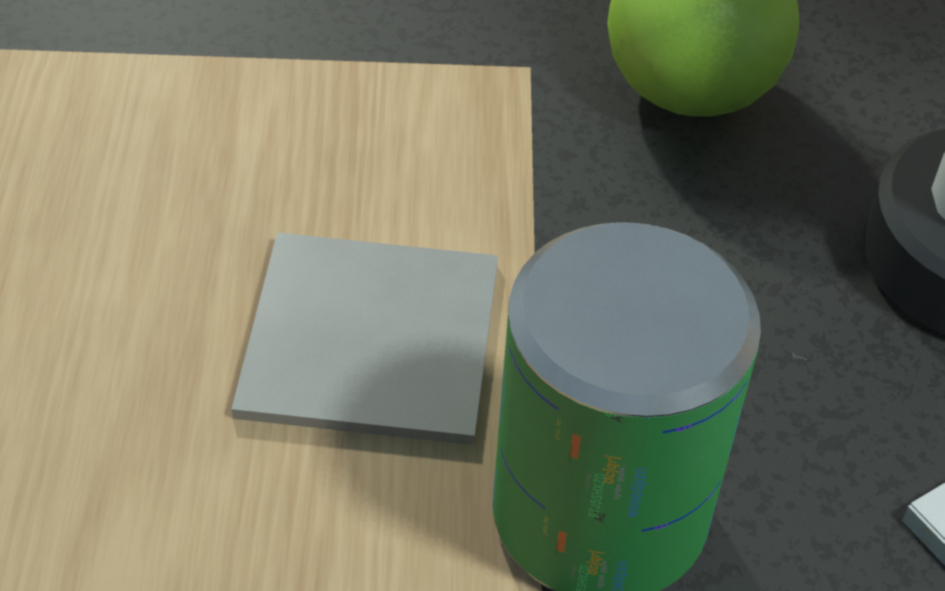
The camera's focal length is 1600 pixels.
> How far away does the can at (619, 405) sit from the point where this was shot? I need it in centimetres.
44.4 cm
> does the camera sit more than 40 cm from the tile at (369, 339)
Yes
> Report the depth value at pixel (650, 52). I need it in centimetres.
64.1 cm
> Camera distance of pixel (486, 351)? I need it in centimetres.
59.3 cm
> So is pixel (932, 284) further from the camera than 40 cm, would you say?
Yes
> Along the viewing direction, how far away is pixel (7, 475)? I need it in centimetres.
55.0 cm
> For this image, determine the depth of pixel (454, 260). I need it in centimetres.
61.5 cm
